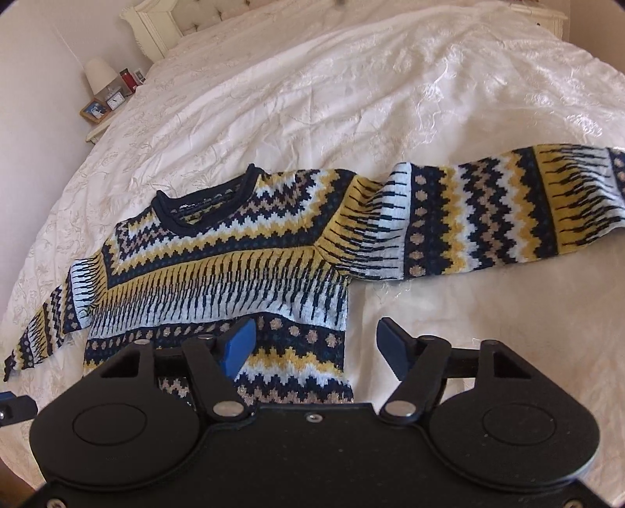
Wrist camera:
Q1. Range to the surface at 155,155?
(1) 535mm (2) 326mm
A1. 1

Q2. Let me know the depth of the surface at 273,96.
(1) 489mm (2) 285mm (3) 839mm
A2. 1

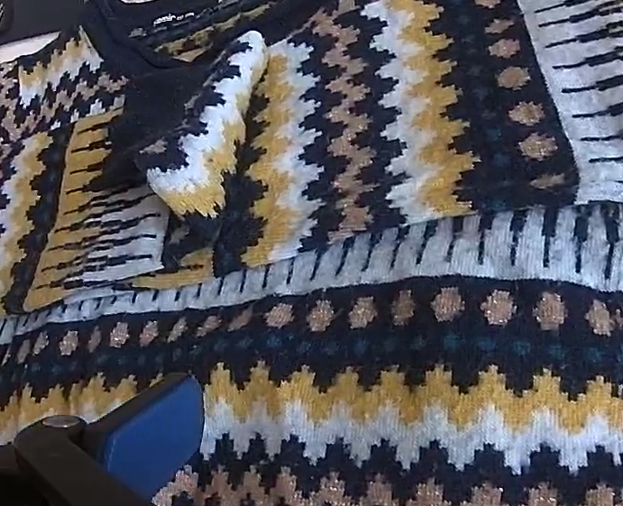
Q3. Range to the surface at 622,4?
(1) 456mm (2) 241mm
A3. 2

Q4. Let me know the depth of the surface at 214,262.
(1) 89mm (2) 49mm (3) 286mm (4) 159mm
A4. 3

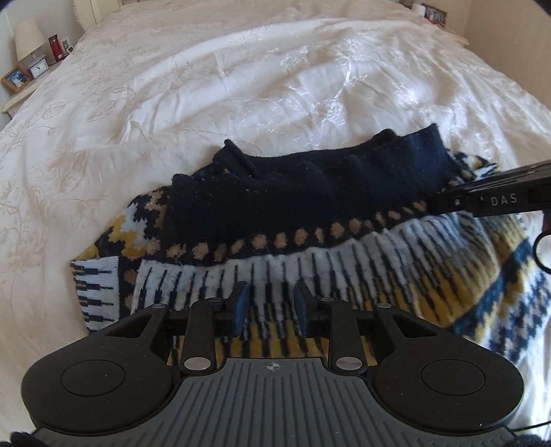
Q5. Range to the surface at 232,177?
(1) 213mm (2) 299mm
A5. 1

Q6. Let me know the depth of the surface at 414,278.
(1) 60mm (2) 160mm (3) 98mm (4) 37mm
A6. 2

